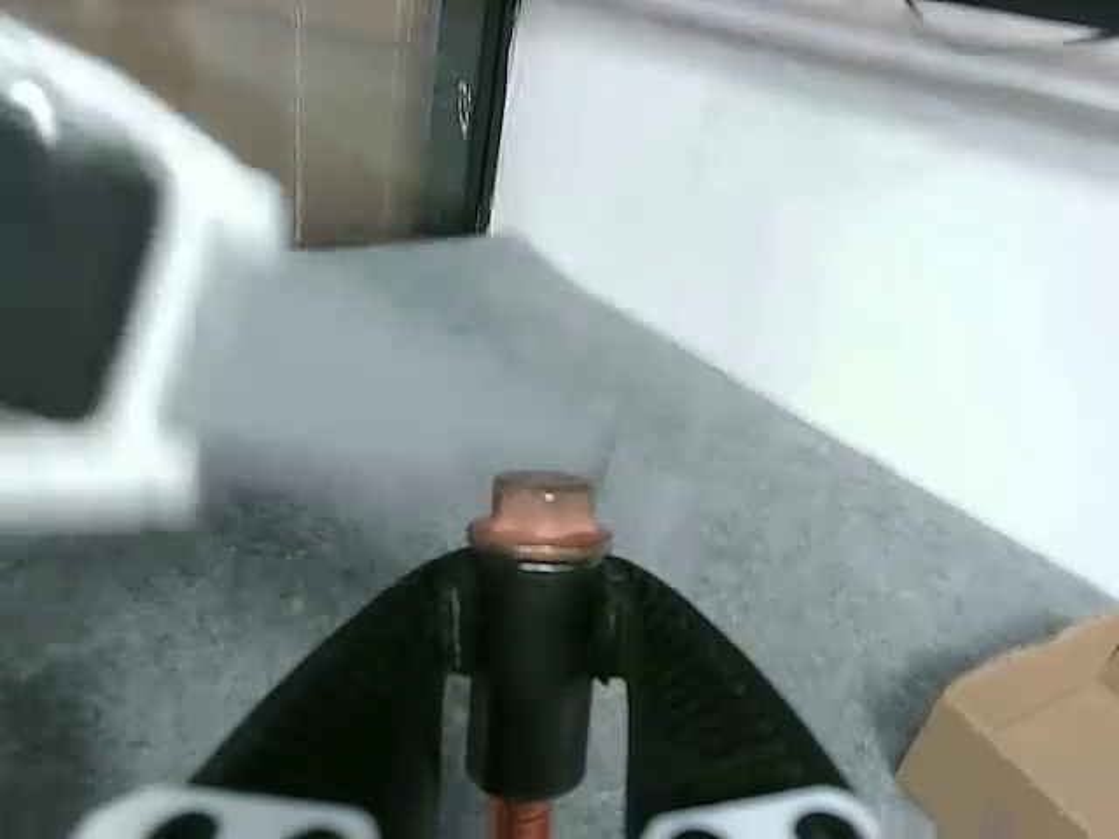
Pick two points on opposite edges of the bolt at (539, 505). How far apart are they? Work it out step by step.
Real size: about 1.4 cm
Edge pixels: (539, 472), (539, 560)
Size in pixels = 560 - 472 = 88 px
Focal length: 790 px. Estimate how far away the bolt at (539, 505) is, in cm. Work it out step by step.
Depth = focal length * real size / size in pixels = 790 * 1.4 / 88 = 12.6 cm
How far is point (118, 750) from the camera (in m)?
0.264
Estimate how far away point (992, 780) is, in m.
0.271
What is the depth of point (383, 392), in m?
0.502
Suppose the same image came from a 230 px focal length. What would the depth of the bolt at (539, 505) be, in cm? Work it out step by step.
Depth = focal length * real size / size in pixels = 230 * 1.4 / 88 = 3.7 cm
